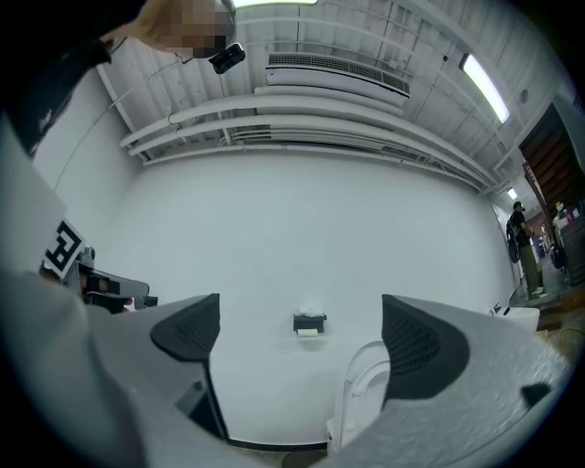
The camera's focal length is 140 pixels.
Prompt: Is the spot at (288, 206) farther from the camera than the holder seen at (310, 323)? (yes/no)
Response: yes

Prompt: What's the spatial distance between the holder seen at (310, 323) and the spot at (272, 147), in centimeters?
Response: approximately 144.7 cm

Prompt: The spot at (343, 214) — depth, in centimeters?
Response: approximately 102.6 cm

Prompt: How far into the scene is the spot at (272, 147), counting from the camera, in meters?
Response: approximately 1.221 m

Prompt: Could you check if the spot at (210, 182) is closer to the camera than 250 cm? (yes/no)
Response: yes

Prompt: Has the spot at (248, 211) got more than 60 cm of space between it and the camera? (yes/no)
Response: yes

